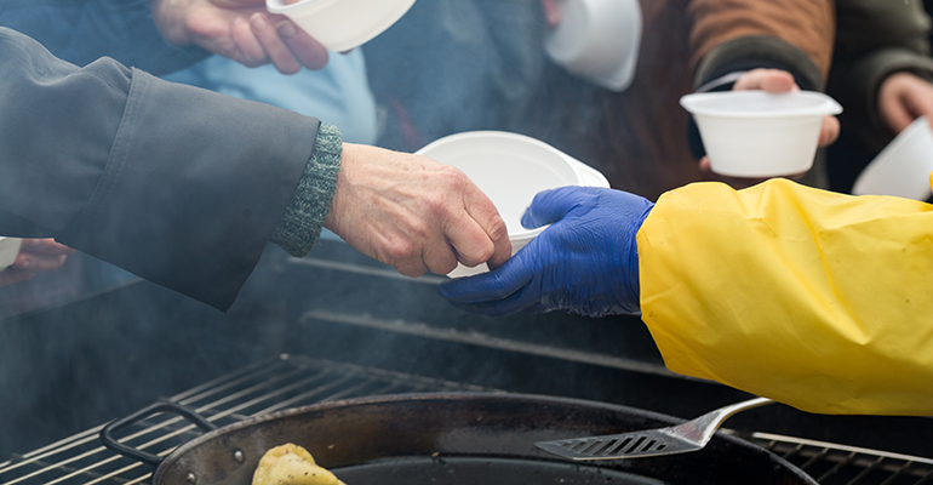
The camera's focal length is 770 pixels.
Input: Between the grill utensil at (648, 439) and the blue latex glove at (566, 257), what's the distance, in millimeters? Tell me briefly.
Output: Approximately 152 mm.
Input: I want the one farther from the camera, the point at (567, 335) or the blue latex glove. Tell me briefly.
Output: Farther: the point at (567, 335)
Input: Give me the direct distance from the white foam bowl at (509, 175) to the gray knit cuff at (312, 195). Report lengths in millimeters. Tell me briefly.
Output: 203 mm
Input: Checking: how far is the gray knit cuff at (312, 195) from my camera right now, in millimeters? Tell me briefly.
Output: Estimated at 589 mm.
Input: Tell me if the grill utensil is farther away than the white foam bowl at (509, 175). Yes or no?
Output: No
Input: Which has the lower depth value, the point at (606, 217) or the point at (196, 12)? Answer in a sentence.
Output: The point at (606, 217) is closer.
Input: Depth to the point at (90, 233), please. Report lengths in millimeters. Answer in a sentence.
Output: Its depth is about 552 mm.
Input: What's the distance between the point at (196, 12) and the point at (90, 233), in millimeters? Tell me briefly.
Output: Somewhere around 377 mm.
